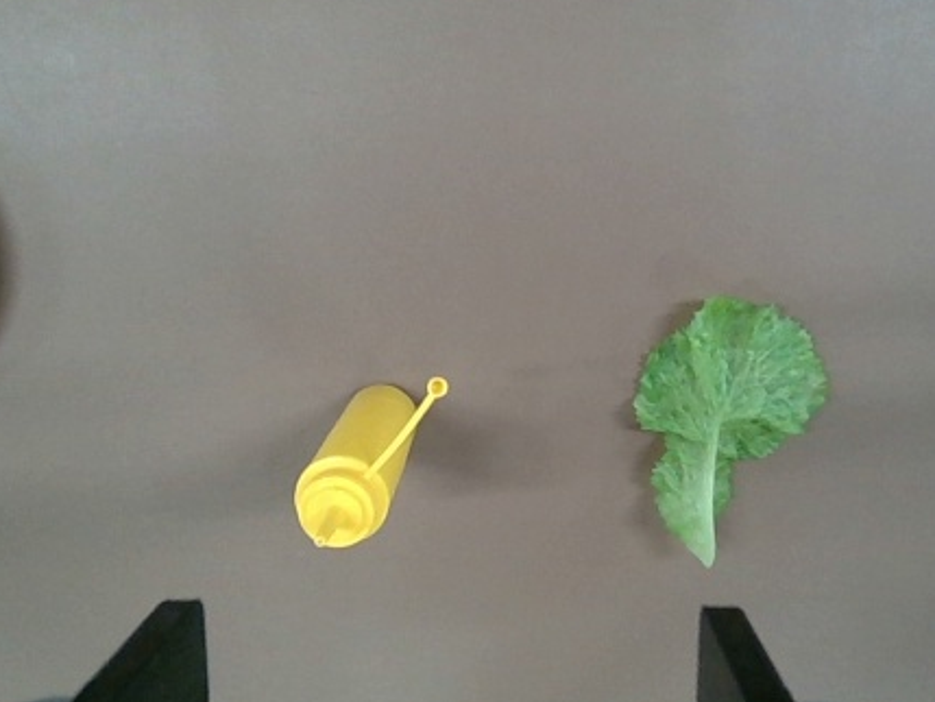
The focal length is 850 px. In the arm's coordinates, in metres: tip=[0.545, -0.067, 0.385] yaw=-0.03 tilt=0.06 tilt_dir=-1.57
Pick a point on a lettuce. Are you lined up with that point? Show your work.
Lettuce: pixel (729, 406)
Going straight down, the gripper lands at: (491, 307)
Offset right in the picture ≈ 0.151 m
Offset up in the picture ≈ -0.063 m
Picture right, in the arm's axes = (cos(yaw), sin(yaw)) = (cos(-0.03), sin(-0.03)) = (1.000, -0.030)
Picture up, in the arm's axes = (-sin(yaw), cos(yaw)) = (0.030, 1.000)
Move = offset right × picture right + offset up × picture up = 0.151 × (1.000, -0.030) + (-0.063) × (0.030, 1.000) = (0.149, -0.068) m
New position = tip + move = (0.545, -0.067) + (0.149, -0.068) = (0.694, -0.135) m
Length of the move = √(0.149² + (-0.068)²) = 0.164 m
Lined up (within 0.02 m)? 0.164 ≥ 0.02, so no
